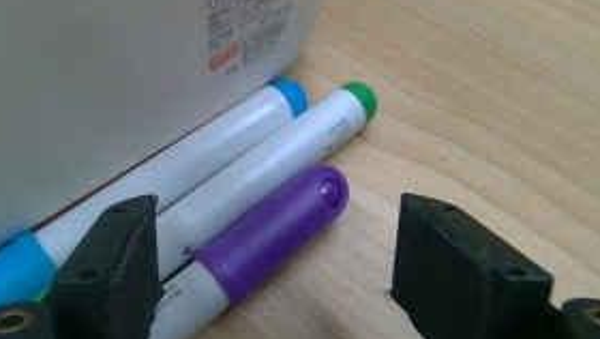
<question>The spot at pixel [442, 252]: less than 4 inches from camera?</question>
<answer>Yep.</answer>
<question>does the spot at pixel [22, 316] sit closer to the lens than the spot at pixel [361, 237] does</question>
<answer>Yep.</answer>
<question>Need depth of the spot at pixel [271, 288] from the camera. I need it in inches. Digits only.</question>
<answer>5</answer>
